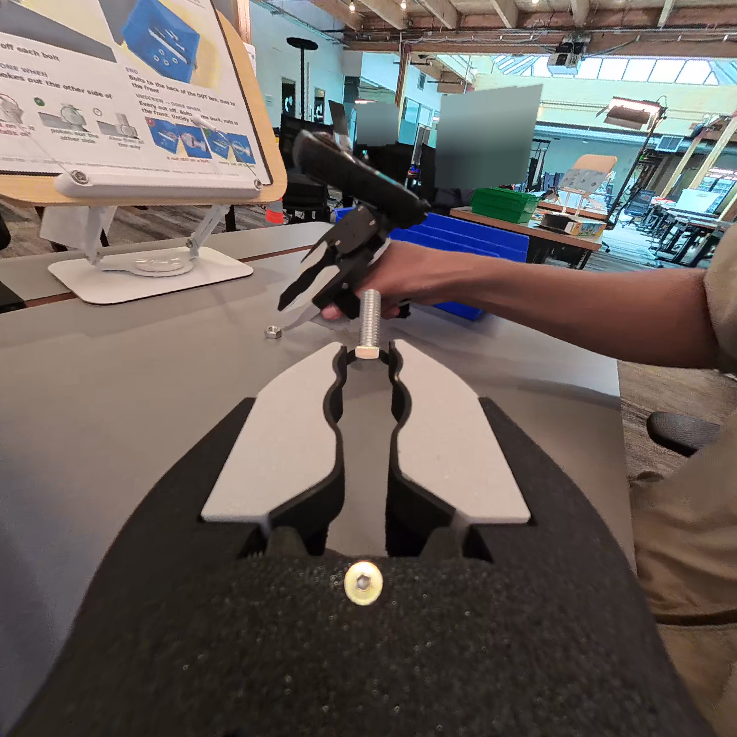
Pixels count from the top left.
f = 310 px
Say the depth of point [61, 225].
1.7 metres.
what is distance of point [290, 220] to the camera
3.3 metres.
Point [260, 224] is how far from the camera?
3.7 metres.
Could you estimate how far point [173, 189] is from the camera?
0.3 metres.
Tell me how far into the scene point [25, 246] sits, measured from the camera.
2.2 metres.
What's the camera's distance to point [313, 195]?
2.8 metres.
